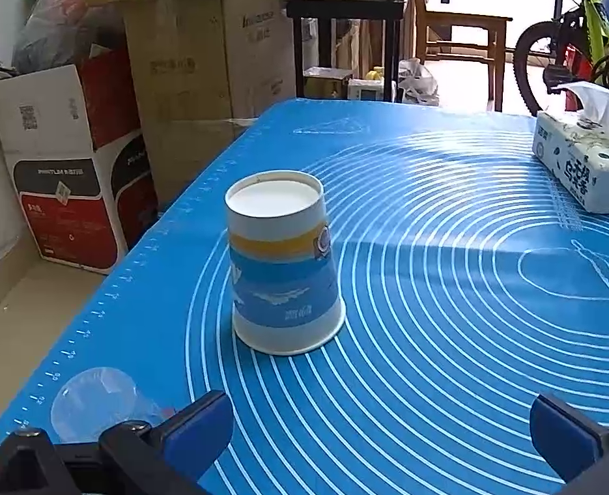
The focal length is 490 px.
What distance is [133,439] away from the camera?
0.289 ft

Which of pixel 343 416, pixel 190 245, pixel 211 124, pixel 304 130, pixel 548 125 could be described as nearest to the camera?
pixel 343 416

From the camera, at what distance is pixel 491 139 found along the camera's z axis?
0.502 metres

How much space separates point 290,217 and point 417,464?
0.129m

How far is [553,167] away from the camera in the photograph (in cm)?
41.5

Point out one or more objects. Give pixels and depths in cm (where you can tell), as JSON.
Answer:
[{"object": "bicycle", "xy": [593, 39], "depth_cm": 106.3}, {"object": "tissue box", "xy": [602, 166], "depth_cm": 33.8}, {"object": "clear plastic lid", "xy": [94, 404]}]

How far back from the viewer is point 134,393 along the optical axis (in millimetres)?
195

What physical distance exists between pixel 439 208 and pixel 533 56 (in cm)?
147.8

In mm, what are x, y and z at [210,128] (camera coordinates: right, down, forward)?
(-178, -219, 873)

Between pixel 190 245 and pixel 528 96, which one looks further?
pixel 528 96

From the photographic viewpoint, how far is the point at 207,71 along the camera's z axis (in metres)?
0.812

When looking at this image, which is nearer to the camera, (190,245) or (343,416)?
(343,416)

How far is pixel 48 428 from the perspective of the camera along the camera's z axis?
0.232 meters

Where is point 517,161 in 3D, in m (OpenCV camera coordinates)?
(0.210, -0.089, 0.450)

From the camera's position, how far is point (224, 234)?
0.375m

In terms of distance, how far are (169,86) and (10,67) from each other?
0.498m

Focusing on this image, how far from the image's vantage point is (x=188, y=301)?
0.313m

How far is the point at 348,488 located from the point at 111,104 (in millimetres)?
918
